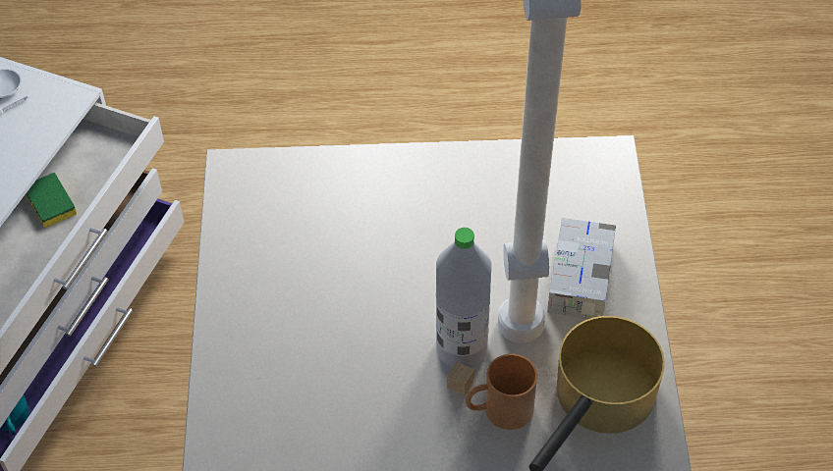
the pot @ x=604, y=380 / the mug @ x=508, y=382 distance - 0.16 m
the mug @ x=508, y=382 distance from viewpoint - 2.36 m
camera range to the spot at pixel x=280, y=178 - 2.66 m
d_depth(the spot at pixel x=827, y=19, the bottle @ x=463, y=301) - 1.72 m
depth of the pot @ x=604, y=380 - 2.38 m
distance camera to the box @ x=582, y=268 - 2.45 m
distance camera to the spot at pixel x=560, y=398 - 2.34 m
